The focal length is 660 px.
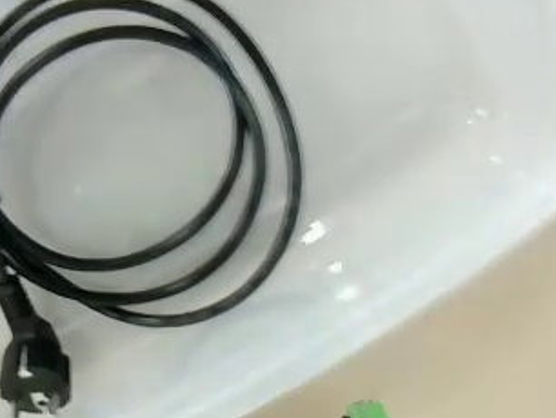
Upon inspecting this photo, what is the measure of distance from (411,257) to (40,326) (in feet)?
0.64

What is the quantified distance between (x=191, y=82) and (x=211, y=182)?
5.1cm

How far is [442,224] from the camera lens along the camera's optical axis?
1.149 ft

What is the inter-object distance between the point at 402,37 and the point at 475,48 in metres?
0.04

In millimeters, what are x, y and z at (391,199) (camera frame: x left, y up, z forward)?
(-60, 6, 346)

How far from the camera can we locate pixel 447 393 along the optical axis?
1.178 feet

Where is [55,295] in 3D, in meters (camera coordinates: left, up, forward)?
(0.117, -0.045, 0.332)

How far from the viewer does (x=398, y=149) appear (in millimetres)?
342

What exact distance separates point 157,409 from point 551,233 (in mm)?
243

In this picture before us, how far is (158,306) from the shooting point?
13.31 inches

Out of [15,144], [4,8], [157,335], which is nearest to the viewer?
[4,8]

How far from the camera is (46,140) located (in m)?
0.32

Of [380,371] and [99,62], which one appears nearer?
[99,62]

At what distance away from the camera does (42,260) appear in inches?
11.62

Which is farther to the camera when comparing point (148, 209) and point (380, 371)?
point (380, 371)

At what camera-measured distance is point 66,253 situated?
0.33 m

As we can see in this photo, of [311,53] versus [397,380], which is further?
[397,380]

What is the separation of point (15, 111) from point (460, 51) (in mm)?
232

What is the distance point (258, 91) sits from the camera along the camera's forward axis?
326mm

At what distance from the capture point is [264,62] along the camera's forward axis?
12.18 inches

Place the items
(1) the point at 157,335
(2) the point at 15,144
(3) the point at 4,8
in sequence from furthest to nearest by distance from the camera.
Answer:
(1) the point at 157,335, (2) the point at 15,144, (3) the point at 4,8

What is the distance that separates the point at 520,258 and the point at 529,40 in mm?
129

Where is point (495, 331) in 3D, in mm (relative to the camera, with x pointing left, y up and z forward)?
(-125, -67, 358)
